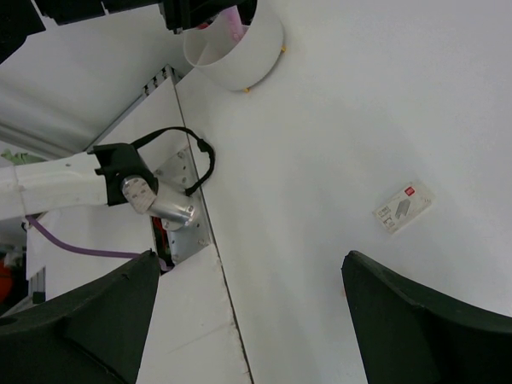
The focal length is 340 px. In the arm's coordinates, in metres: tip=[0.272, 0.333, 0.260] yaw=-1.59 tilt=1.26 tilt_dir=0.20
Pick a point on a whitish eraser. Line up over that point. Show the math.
Whitish eraser: at (402, 207)
Where the gripper would land: (395, 296)
Gap right in the image: about 0.023 m
Gap up in the image: about 0.092 m
Image right, in the arm's axes = (cos(yaw), sin(yaw)) = (cos(-1.59), sin(-1.59)) = (-0.019, -1.000)
Image up, in the arm's axes = (-sin(yaw), cos(yaw)) = (1.000, -0.019)
Move = gap right * image right + gap up * image up = 0.023 * (-0.019, -1.000) + 0.092 * (1.000, -0.019) = (0.092, -0.025) m
New position = tip + move = (0.272, 0.333) + (0.092, -0.025) = (0.364, 0.308) m
Distance to move = sqrt(0.092^2 + (-0.025)^2) = 0.095 m
Lined up already (within 0.02 m)? 0.095 >= 0.02, so no
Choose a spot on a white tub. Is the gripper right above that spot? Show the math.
White tub: at (251, 51)
Where the gripper would land: (395, 296)
Gap right in the image: about -0.141 m
Gap up in the image: about 0.360 m
Image right, in the arm's axes = (cos(yaw), sin(yaw)) = (cos(-1.59), sin(-1.59)) = (-0.019, -1.000)
Image up, in the arm's axes = (-sin(yaw), cos(yaw)) = (1.000, -0.019)
Move = gap right * image right + gap up * image up = -0.141 * (-0.019, -1.000) + 0.360 * (1.000, -0.019) = (0.363, 0.134) m
New position = tip + move = (0.272, 0.333) + (0.363, 0.134) = (0.635, 0.467) m
Distance to move = sqrt(0.363^2 + 0.134^2) = 0.387 m
Lined up (within 0.02 m)? 0.387 >= 0.02, so no
